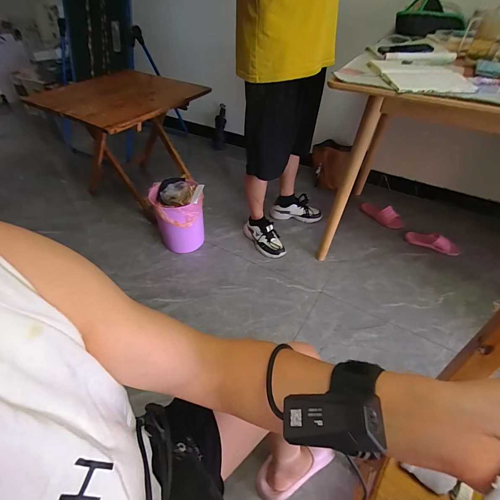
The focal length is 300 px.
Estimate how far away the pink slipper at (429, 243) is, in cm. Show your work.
Opposite edges: (404, 234), (459, 250)
Actual size across the line of sight ~ 27.0 cm
Apparent size = sqrt((459 - 404)**2 + (250 - 234)**2) = 57 px
Depth = focal length * actual size / apparent size = 300 * 27.0 / 57 = 142.1 cm
